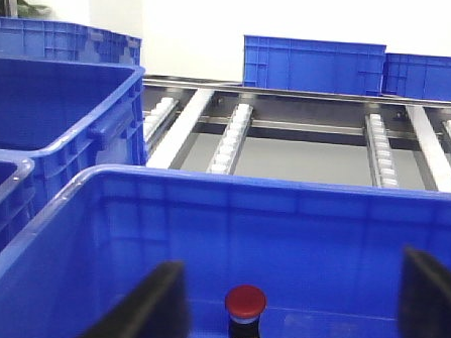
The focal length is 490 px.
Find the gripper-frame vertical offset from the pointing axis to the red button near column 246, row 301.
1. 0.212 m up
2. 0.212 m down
2. 0.212 m down

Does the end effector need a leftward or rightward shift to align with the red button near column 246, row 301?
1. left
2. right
1. left

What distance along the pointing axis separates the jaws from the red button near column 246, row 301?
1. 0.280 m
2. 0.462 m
1. 0.280 m

